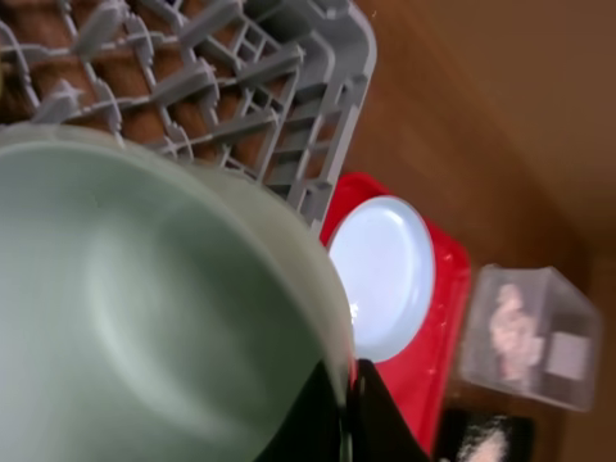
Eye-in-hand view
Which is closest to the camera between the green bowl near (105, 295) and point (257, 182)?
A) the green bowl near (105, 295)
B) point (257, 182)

A) the green bowl near (105, 295)

